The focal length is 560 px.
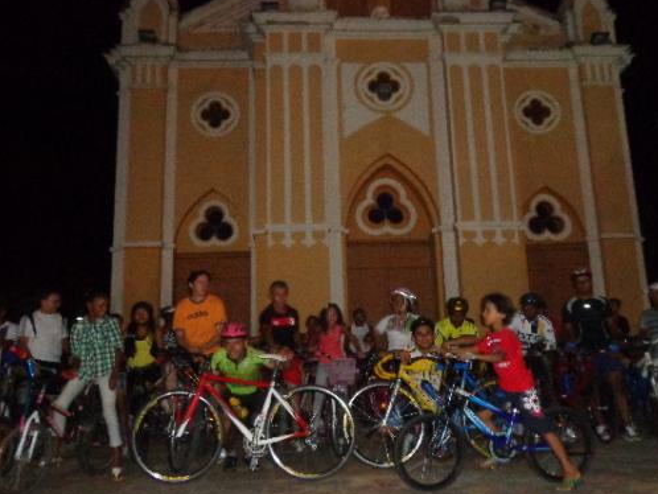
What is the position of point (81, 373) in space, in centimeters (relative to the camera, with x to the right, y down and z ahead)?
(-253, 129, 571)

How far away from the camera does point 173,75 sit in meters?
14.0

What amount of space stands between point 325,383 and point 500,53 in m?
9.85

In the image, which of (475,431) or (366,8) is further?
(366,8)

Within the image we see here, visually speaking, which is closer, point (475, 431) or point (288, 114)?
point (475, 431)

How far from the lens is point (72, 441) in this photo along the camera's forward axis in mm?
5962

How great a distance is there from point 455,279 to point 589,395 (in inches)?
226

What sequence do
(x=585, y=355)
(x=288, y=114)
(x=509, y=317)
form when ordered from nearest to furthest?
(x=509, y=317) → (x=585, y=355) → (x=288, y=114)

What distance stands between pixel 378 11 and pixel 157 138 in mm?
6262

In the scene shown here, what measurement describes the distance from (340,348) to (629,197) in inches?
401

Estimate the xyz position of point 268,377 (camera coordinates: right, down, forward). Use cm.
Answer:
(-70, 152, 651)

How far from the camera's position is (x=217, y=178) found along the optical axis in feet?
45.2

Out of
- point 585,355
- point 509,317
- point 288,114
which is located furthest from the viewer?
point 288,114

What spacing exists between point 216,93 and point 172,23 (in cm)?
223

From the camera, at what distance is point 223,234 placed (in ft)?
44.9

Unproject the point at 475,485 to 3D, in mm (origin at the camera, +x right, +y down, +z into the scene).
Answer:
(1282, 2095, 4884)

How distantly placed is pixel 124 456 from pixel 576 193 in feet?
39.5

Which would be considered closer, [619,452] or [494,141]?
[619,452]

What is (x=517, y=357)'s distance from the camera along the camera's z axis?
5.05m

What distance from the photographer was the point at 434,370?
5.74m

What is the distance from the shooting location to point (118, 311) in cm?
1274

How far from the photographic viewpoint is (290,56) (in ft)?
42.4

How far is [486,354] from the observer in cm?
500
